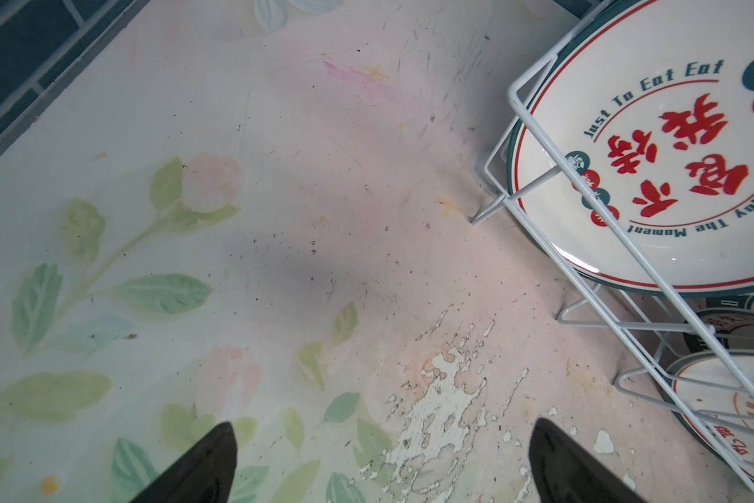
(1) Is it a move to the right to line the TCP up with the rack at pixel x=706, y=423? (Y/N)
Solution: Y
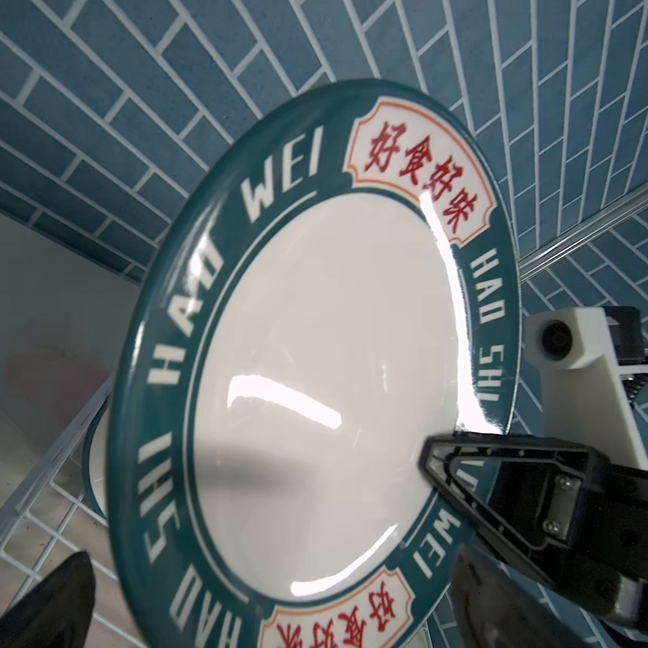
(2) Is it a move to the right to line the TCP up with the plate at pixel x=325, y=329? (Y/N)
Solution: Y
